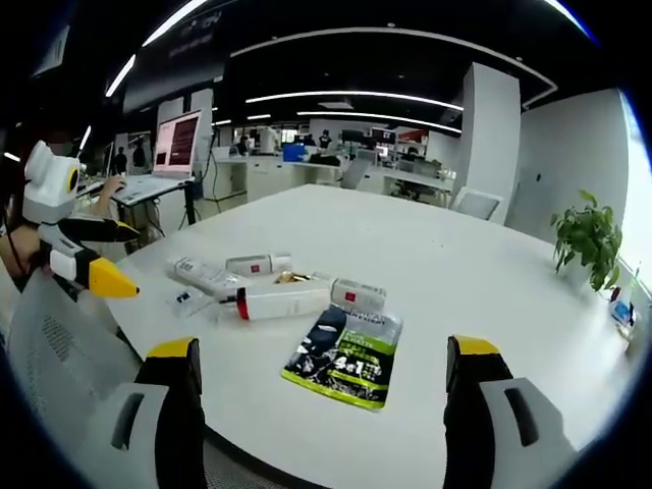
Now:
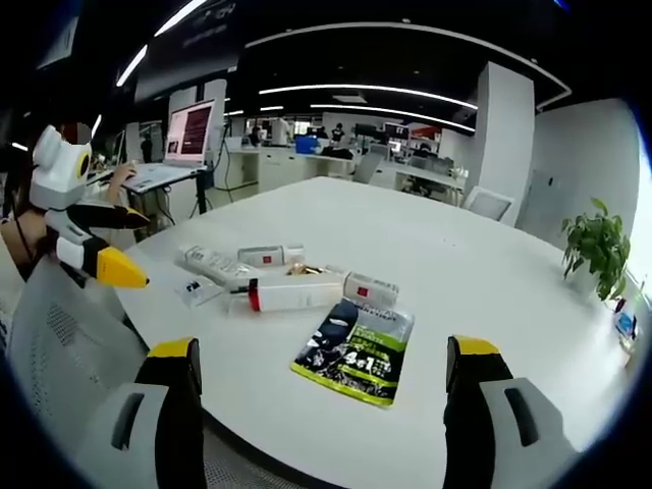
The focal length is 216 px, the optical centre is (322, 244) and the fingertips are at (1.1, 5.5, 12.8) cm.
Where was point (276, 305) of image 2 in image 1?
[264, 314]
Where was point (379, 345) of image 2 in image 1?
[368, 349]
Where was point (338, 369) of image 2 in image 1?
[328, 374]
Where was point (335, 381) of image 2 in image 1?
[325, 386]
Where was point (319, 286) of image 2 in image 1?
[307, 293]
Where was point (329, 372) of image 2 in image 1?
[319, 377]
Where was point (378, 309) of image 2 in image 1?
[366, 313]
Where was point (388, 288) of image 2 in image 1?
[376, 293]
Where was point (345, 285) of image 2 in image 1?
[333, 291]
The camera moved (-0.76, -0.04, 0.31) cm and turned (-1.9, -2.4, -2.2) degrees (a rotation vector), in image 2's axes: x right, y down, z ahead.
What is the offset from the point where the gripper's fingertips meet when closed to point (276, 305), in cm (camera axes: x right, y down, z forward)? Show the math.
In image 1: (264, 314)
Lens distortion: small
With the camera's turn undone = (264, 314) rotated by (1.9, 2.4, 2.2) degrees = (272, 303)
Parallax in x = 272 - 276 = -4 px, too small to triangulate
Depth by eye ≈ 27.9 cm
Right of the camera ≈ -6.3 cm
Down from the camera ≈ 8.2 cm
Offset = (right, down, depth) - fingertips = (-6.3, 8.2, 27.9) - (1.1, 5.5, 12.8) = (-7.4, 2.7, 15.1) cm
Between the fingers? no
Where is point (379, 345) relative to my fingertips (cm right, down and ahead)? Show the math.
In image 1: (368, 349)
Lens distortion: small
With the camera's turn undone = (368, 349) rotated by (1.9, 2.4, 2.2) degrees = (373, 343)
Parallax in x = 373 - 379 = -6 px, too small to triangulate
Depth by eye ≈ 23.7 cm
Right of the camera ≈ 7.0 cm
Down from the camera ≈ 12.3 cm
Offset = (right, down, depth) - fingertips = (7.0, 12.3, 23.7) - (1.1, 5.5, 12.8) = (5.9, 6.8, 10.9) cm
Between the fingers? no
